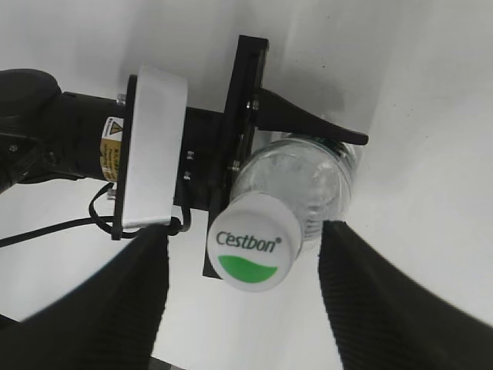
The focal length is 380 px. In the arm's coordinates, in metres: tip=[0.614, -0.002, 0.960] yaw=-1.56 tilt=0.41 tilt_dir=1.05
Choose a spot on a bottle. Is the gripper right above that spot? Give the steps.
Bottle: pixel (293, 185)
Where the gripper would land: (244, 250)
Offset right in the picture ≈ 0.004 m
Offset up in the picture ≈ 0.008 m
Picture right, in the arm's axes = (cos(yaw), sin(yaw)) = (cos(-1.56), sin(-1.56)) = (0.011, -1.000)
Picture up, in the arm's axes = (-sin(yaw), cos(yaw)) = (1.000, 0.011)
Move = offset right × picture right + offset up × picture up = 0.004 × (0.011, -1.000) + 0.008 × (1.000, 0.011) = (0.008, -0.004) m
Goal = tip + move = (0.614, -0.002) + (0.008, -0.004) = (0.622, -0.006) m
Distance to move = √(0.008² + (-0.004)²) = 0.009 m
Lined up (within 0.02 m)? 0.009 < 0.02, so yes
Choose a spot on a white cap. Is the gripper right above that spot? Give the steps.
White cap: pixel (254, 239)
Where the gripper would land: (244, 250)
Offset right in the picture ≈ 0.004 m
Offset up in the picture ≈ 0.006 m
Picture right, in the arm's axes = (cos(yaw), sin(yaw)) = (cos(-1.56), sin(-1.56)) = (0.011, -1.000)
Picture up, in the arm's axes = (-sin(yaw), cos(yaw)) = (1.000, 0.011)
Move = offset right × picture right + offset up × picture up = 0.004 × (0.011, -1.000) + 0.006 × (1.000, 0.011) = (0.006, -0.004) m
Goal = tip + move = (0.614, -0.002) + (0.006, -0.004) = (0.620, -0.006) m
Distance to move = √(0.006² + (-0.004)²) = 0.007 m
Lined up (within 0.02 m)? 0.007 < 0.02, so yes
